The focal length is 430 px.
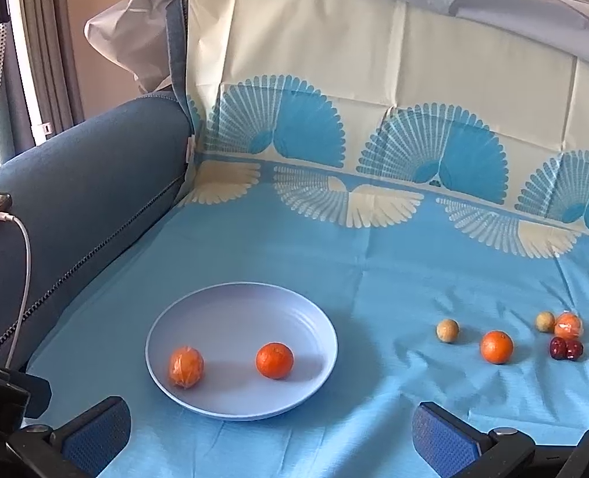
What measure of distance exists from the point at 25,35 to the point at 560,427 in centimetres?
112.5

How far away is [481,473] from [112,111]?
0.81 meters

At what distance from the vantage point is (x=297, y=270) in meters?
0.58

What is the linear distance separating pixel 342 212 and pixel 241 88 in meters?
0.29

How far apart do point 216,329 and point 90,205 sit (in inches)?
9.80

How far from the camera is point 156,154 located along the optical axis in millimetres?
695

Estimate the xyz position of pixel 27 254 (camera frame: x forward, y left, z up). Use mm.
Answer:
(384, 269, -8)

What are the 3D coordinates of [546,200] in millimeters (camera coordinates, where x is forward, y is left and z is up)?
(702, -460, 84)

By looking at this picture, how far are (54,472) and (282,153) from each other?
755mm

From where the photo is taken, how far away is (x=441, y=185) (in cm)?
74.7

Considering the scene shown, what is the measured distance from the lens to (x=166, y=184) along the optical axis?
0.72 m

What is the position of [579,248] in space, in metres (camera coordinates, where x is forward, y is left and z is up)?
(0.641, -0.494, 0.001)

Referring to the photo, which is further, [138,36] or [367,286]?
[138,36]

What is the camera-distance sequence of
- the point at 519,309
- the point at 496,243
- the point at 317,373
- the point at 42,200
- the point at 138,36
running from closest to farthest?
the point at 317,373
the point at 42,200
the point at 519,309
the point at 496,243
the point at 138,36

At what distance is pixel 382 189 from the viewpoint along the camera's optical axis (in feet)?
2.50

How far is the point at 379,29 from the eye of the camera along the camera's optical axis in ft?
2.24

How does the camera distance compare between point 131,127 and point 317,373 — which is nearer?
point 317,373

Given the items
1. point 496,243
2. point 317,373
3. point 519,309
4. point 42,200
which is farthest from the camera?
point 496,243

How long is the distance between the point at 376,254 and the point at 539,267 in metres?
0.26

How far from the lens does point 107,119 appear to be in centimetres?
68.2

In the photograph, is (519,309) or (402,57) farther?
(402,57)

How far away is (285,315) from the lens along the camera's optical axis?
0.49 metres

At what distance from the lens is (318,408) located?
0.39m
